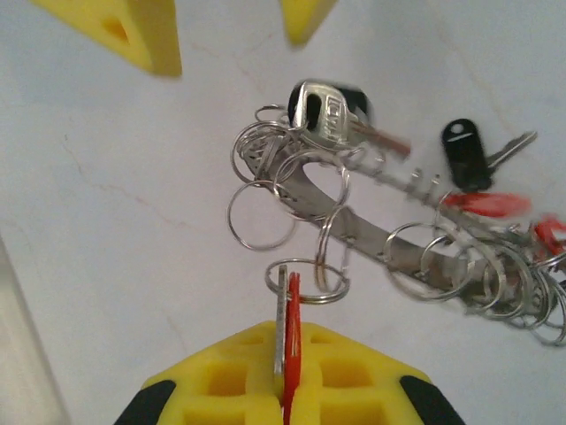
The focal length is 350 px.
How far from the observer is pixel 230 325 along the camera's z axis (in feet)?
1.114

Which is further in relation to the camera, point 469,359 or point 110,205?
point 110,205

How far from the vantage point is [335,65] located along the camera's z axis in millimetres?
251

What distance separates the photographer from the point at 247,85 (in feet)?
0.937

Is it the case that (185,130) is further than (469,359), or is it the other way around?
(185,130)

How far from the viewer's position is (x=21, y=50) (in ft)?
1.348

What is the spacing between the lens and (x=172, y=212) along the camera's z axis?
0.347m

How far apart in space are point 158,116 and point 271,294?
20.0 centimetres

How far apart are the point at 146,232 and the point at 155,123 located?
114mm

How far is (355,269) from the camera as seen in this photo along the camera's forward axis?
27.1 centimetres

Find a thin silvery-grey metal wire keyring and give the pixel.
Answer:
[305,281]

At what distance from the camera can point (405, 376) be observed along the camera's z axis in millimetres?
63

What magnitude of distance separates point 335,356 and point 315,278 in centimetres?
20.9

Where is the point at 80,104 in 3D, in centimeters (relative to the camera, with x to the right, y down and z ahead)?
(-22.4, -11.8, 38.2)

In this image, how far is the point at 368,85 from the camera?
243 millimetres

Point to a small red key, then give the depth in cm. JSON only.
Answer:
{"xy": [292, 311], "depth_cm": 7.0}

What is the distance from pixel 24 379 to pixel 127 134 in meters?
0.423

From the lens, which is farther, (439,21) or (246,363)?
(439,21)

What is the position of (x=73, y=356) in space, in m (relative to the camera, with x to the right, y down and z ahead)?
(-0.292, 0.201, 0.479)
